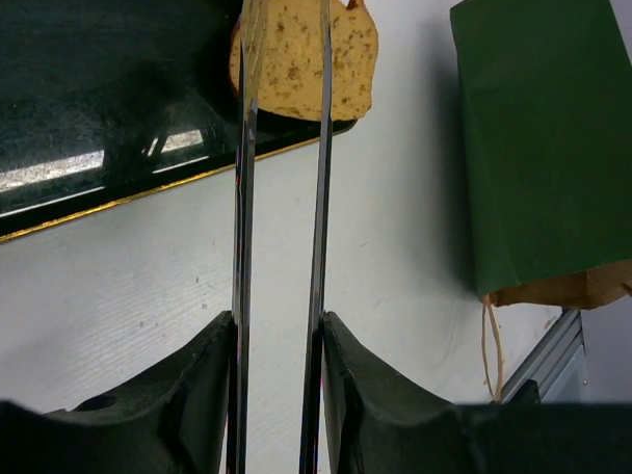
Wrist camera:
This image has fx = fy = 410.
Prompt: Q: how far are the fingertips from the green paper near (x=545, y=69) (mm)?
Response: 304 mm

